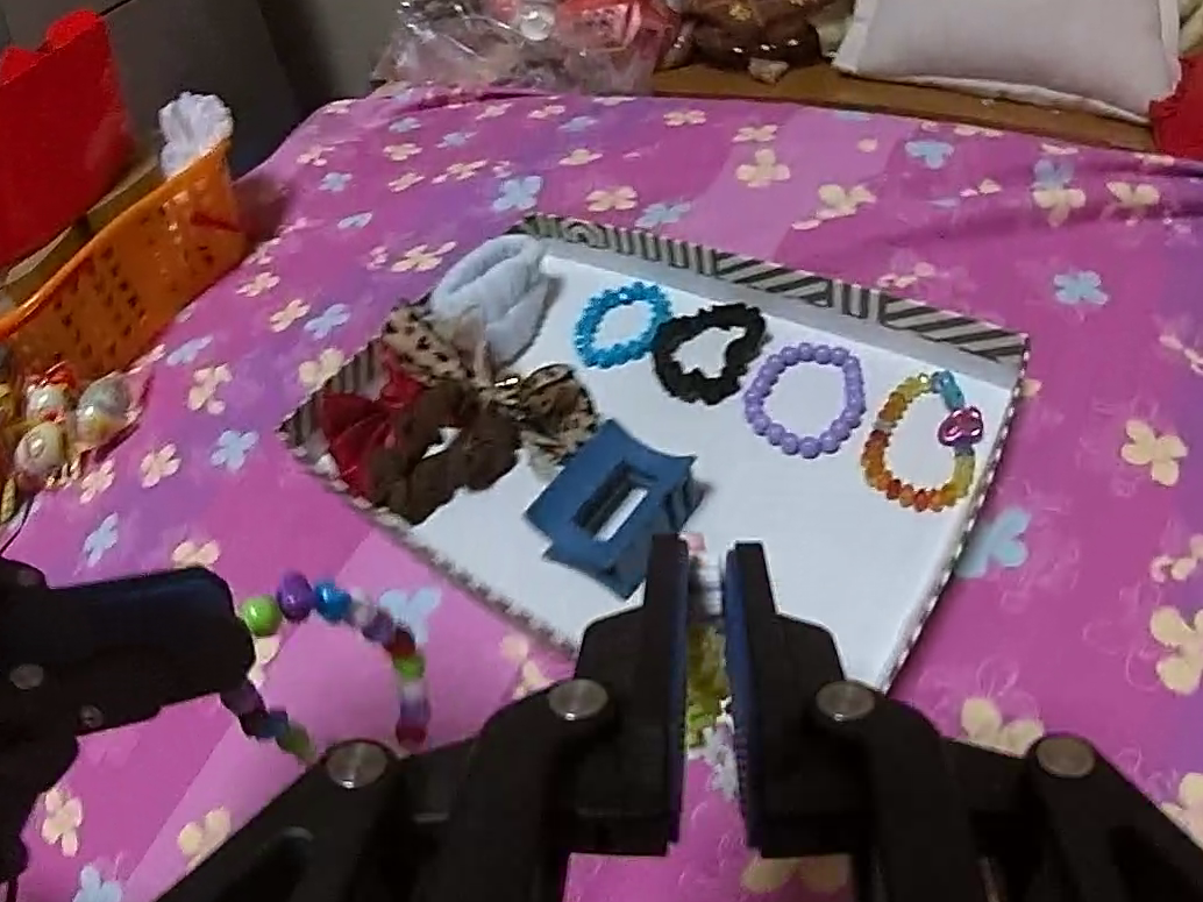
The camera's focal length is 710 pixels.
1. To place the black scrunchie at [683, 382] at the small pink charm at [961, 424], which direction across the image would it travel, left or right?
right
2. Which way does the tray at [858, 566] need to move, left or right, to be horizontally centred in the photo?
left
3. Is the 13 cm opening of the gripper too small for the black scrunchie at [683, 382]?
no
